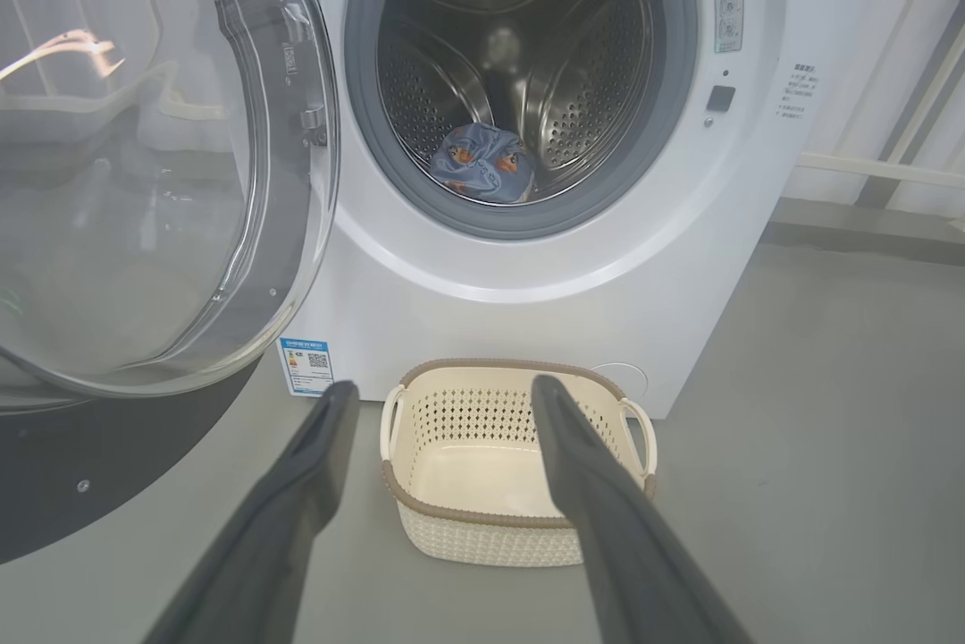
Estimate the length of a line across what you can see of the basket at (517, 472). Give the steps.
Real size ≈ 23.5 cm
Edge pixels: (514, 565), (521, 361)
Apparent size = √((521 − 514)² + (565 − 361)²) = 204 px
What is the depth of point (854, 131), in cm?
122.1
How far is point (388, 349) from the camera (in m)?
0.590
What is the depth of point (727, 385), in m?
0.747
